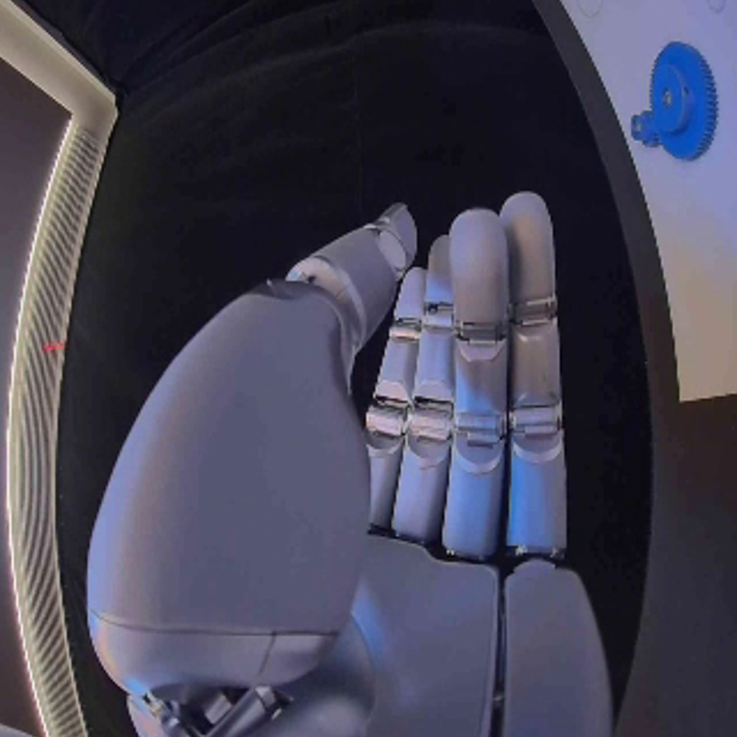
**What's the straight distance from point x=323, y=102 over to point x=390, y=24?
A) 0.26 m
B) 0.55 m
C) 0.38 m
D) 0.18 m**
A

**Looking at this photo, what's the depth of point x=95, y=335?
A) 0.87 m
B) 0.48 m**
A

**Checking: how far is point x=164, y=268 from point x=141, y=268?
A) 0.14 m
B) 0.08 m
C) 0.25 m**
A

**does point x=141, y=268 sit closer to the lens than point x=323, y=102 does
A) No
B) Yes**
A

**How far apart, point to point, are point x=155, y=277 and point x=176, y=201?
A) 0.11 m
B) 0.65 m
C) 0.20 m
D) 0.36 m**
C

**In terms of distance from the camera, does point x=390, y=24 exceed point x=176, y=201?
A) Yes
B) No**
B

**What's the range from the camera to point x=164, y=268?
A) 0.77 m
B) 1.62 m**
A

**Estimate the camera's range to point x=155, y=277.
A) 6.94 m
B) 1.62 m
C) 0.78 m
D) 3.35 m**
C

